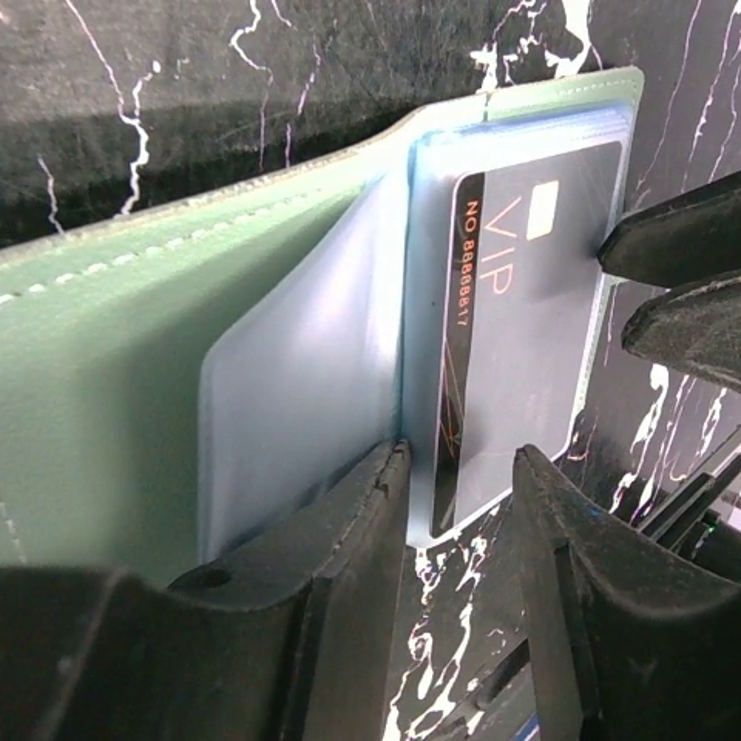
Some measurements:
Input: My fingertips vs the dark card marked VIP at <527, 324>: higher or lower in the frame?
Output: lower
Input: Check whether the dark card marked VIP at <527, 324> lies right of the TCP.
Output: yes
